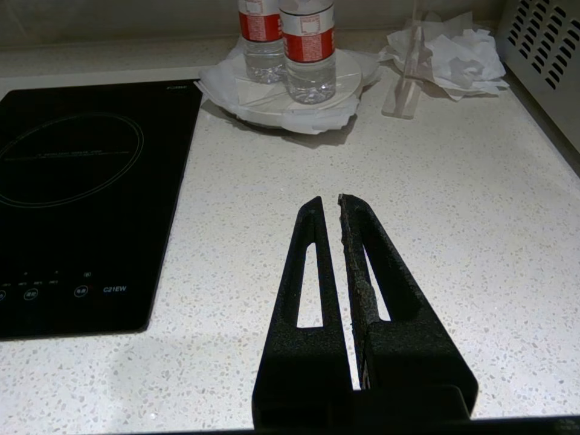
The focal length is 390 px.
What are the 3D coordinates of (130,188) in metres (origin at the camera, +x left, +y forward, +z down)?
(0.189, 0.468, -0.034)

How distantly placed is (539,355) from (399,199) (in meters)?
0.201

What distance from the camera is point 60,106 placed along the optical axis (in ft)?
1.946

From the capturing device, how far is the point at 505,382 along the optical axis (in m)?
0.296

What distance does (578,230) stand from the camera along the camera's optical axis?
391 mm

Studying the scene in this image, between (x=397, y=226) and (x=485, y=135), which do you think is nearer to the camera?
(x=397, y=226)

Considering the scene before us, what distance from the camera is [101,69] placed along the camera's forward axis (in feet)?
2.158

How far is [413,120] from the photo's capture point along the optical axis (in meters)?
0.531

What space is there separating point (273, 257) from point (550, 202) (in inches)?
12.34

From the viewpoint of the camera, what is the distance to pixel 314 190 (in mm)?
451

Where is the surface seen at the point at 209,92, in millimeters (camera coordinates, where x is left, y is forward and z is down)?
(111, 540, -172)

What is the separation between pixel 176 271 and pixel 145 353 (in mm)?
83

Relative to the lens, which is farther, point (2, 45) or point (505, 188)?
point (2, 45)

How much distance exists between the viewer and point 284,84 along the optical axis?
0.562 meters

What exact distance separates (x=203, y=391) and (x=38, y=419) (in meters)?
0.125

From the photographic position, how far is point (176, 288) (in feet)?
1.226

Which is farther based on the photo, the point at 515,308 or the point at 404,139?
the point at 404,139
